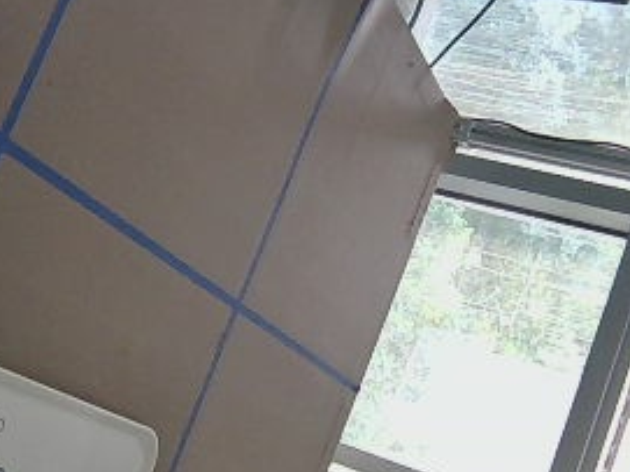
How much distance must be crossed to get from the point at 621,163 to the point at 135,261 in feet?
2.42

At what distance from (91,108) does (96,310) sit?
0.17 meters

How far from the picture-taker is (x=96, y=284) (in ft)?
2.89

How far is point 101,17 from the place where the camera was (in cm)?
81.1

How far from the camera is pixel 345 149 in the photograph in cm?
122.9

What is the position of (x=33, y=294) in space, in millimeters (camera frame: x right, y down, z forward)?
(-215, 44, 817)

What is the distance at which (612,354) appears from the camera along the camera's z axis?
2.71 m

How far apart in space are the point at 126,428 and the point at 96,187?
239 mm

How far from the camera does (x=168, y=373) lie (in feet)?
3.31

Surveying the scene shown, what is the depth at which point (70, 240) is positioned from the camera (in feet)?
2.76

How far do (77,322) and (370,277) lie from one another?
574mm

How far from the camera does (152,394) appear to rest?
3.264ft

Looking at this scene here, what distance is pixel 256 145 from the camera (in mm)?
1052

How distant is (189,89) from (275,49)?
0.14 meters

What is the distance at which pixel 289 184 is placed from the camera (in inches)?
44.60

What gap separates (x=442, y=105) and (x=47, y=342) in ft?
2.48

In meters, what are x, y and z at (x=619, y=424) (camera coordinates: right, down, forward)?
(0.753, 0.467, 2.668)

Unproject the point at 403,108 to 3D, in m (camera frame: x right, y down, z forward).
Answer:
(0.107, -0.155, 1.335)
